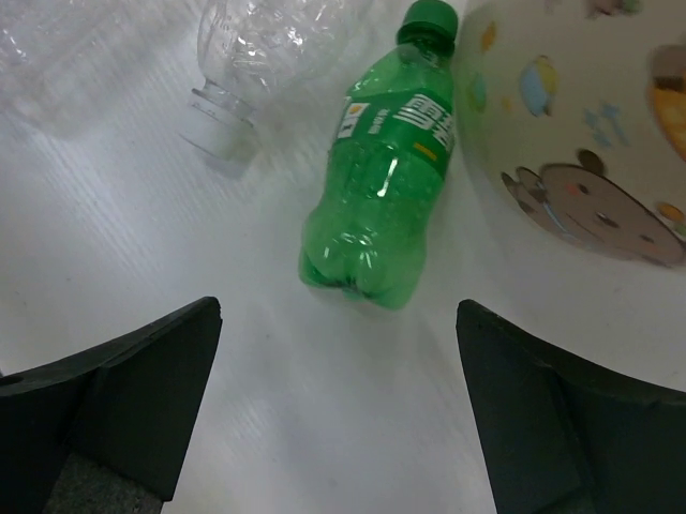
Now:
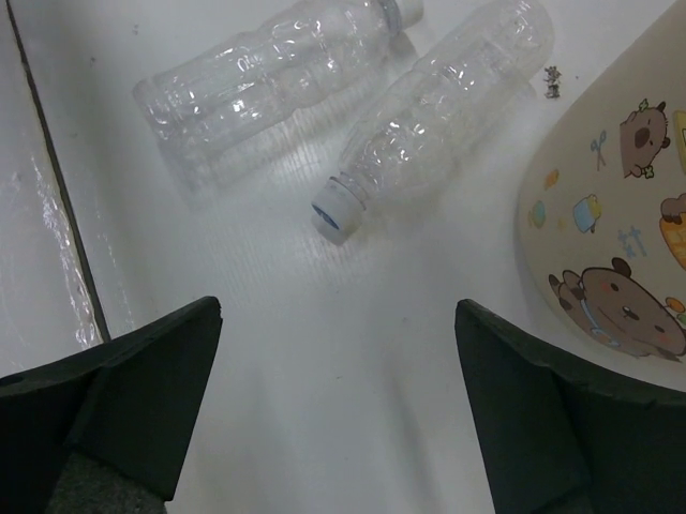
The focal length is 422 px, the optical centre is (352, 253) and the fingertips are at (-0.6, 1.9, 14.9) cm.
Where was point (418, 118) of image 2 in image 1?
out of view
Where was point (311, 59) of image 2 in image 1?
out of view
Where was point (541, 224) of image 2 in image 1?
[483, 107]
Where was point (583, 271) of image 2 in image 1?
[541, 169]
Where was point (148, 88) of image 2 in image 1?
out of view
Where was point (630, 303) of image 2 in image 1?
[606, 209]
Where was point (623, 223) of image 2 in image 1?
[590, 97]
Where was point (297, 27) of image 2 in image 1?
out of view
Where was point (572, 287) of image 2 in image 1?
[531, 188]
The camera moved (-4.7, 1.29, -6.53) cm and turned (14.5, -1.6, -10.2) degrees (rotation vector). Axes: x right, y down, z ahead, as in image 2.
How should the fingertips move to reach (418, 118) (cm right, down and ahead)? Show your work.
Match in image 1: out of view, so can't triangulate
Estimated depth ≈ 29.6 cm
Right of the camera = (x − centre x) × depth / focal length = (418 − 352) × 29.6 / 422 = 4.6 cm
Down from the camera = (y − centre y) × depth / focal length = (118 − 253) × 29.6 / 422 = -9.5 cm
Offset = (right, down, depth) − fingertips = (4.6, -9.5, 29.6) − (-0.6, 1.9, 14.9) = (5.2, -11.4, 14.7) cm
Would closing now pinch that exact spot? no
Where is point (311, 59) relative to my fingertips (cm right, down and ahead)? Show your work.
Match in image 1: out of view, so can't triangulate
Estimated depth ≈ 31.6 cm
Right of the camera ≈ -3.1 cm
Down from the camera ≈ -14.7 cm
Offset = (right, down, depth) − fingertips = (-3.1, -14.7, 31.6) − (-0.6, 1.9, 14.9) = (-2.5, -16.6, 16.7) cm
Would closing now pinch that exact spot? no
